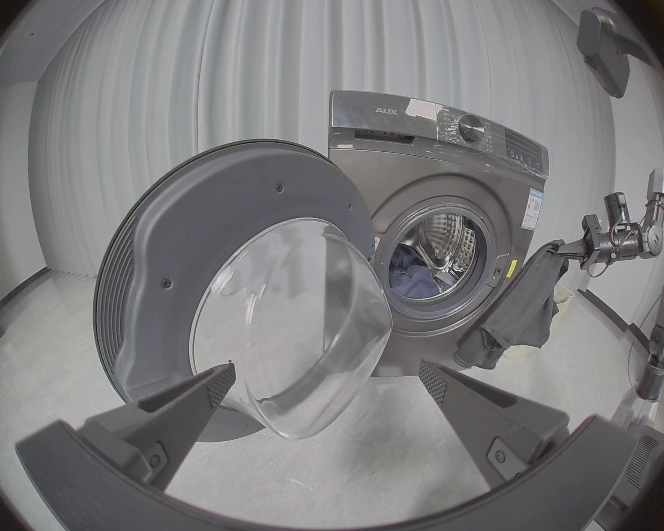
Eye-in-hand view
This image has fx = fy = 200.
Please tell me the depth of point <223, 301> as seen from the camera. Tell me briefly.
Estimated at 15.7 cm.

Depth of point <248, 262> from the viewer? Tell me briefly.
17.0 cm from the camera.

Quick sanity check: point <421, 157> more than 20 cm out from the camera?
yes

